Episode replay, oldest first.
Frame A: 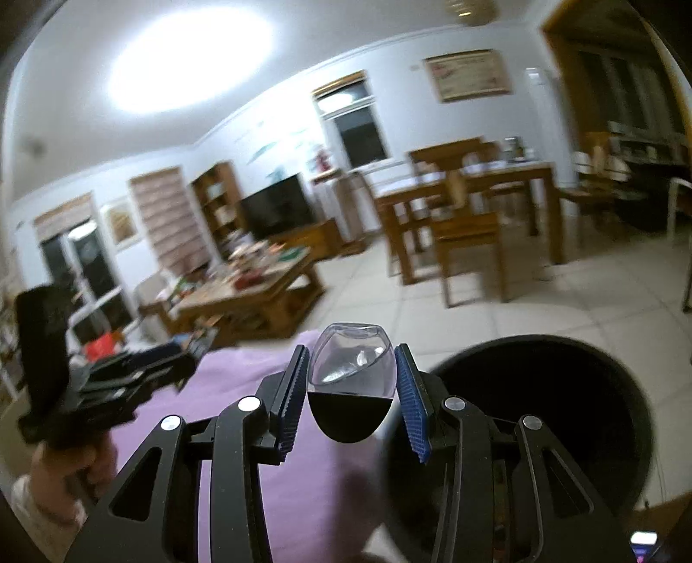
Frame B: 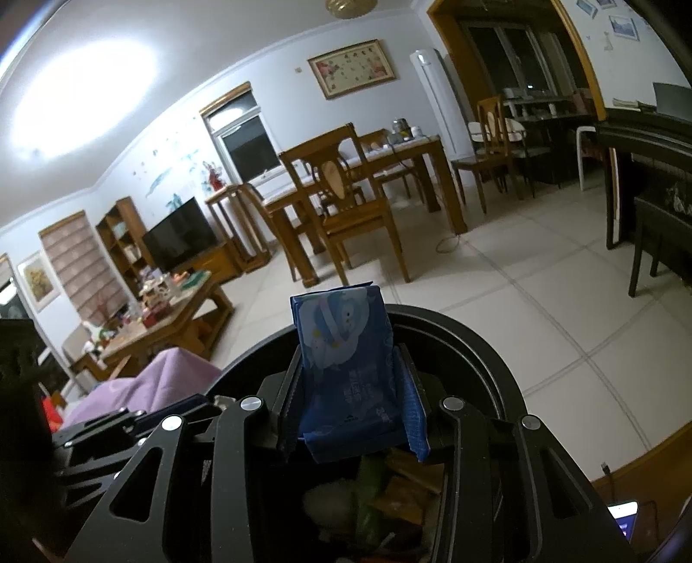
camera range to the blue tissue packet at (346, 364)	0.11 meters
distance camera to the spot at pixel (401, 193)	3.30 meters
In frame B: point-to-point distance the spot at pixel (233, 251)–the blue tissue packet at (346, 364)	3.49 meters
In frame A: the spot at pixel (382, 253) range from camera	3.12 meters
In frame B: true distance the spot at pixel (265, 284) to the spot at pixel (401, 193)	2.06 meters
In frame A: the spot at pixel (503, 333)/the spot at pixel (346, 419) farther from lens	The spot at pixel (503, 333)
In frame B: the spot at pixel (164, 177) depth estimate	3.05 meters
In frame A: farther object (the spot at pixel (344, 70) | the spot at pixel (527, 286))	The spot at pixel (344, 70)
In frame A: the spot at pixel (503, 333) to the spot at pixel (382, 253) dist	2.00 meters
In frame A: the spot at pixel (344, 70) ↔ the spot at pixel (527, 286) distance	3.42 meters
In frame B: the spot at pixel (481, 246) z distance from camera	1.67 meters
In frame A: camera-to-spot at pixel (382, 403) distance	0.10 meters
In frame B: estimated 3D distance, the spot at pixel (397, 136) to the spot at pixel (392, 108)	1.32 meters
